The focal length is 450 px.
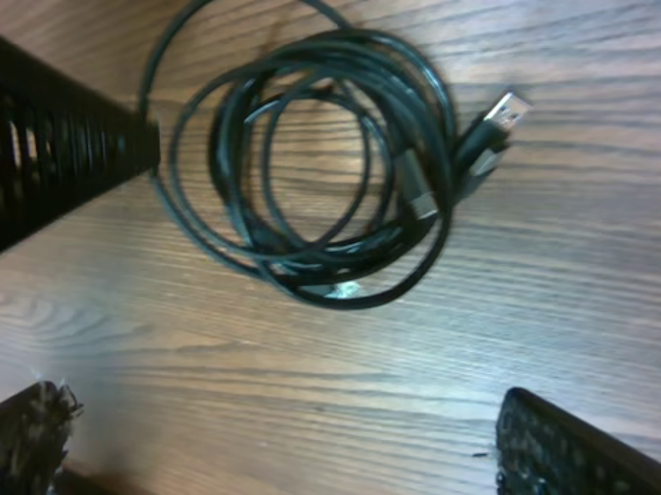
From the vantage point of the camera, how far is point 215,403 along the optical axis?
32.5 centimetres

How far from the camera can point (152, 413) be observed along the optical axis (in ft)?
1.180

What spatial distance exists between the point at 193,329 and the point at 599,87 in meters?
0.265

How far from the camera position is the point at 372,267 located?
0.752ft

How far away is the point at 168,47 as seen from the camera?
24.2 centimetres

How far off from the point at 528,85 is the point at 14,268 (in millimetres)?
414

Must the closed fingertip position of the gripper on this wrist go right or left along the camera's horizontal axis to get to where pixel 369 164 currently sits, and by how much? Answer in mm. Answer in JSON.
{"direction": "right", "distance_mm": 28}

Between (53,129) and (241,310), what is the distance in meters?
0.190

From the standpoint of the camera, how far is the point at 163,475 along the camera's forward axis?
0.383 m

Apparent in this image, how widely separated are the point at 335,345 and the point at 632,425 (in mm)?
146

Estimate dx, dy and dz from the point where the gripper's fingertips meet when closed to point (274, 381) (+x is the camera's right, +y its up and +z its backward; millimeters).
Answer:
(-28, -55, -200)

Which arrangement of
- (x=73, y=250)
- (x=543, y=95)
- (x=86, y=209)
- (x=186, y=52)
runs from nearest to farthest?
(x=543, y=95)
(x=186, y=52)
(x=86, y=209)
(x=73, y=250)

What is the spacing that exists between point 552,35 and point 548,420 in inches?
6.13

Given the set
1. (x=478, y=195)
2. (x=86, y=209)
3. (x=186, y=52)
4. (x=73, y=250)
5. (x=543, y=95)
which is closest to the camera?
(x=543, y=95)

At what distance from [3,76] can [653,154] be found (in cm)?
21.5

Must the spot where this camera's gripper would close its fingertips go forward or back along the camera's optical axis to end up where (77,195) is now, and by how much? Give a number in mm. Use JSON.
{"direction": "forward", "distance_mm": 25}

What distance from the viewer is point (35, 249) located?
1.148 feet

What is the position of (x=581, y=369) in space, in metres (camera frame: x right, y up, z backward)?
(0.116, -0.057, -0.218)

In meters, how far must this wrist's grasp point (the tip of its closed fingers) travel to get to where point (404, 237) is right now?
0.138

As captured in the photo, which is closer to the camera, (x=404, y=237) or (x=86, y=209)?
(x=404, y=237)

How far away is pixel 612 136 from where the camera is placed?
0.602 feet

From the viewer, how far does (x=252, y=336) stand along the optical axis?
0.288m

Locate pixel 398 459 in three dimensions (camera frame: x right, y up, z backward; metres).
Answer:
(0.041, -0.130, -0.276)

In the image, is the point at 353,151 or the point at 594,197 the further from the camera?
the point at 353,151

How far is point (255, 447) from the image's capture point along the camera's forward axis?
0.323 metres

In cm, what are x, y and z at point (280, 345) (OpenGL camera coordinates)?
(-3.2, -6.2, -28.2)

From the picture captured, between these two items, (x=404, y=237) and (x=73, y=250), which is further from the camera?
(x=73, y=250)
